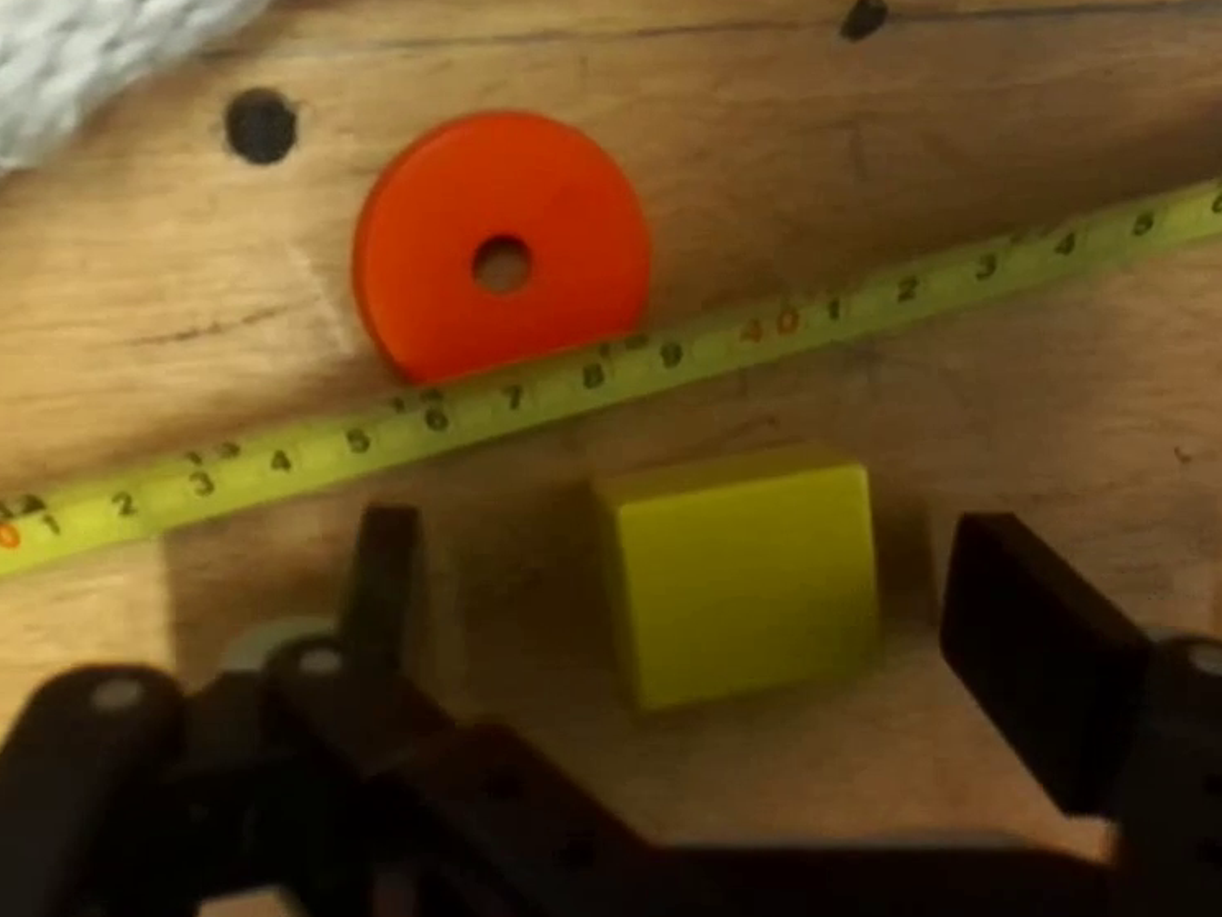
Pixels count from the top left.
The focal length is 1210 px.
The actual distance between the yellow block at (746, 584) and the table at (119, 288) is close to 0.087 m.
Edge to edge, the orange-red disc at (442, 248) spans 0.036 m.
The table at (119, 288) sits 0.154 m from the camera.
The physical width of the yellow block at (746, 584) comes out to 0.033 m.
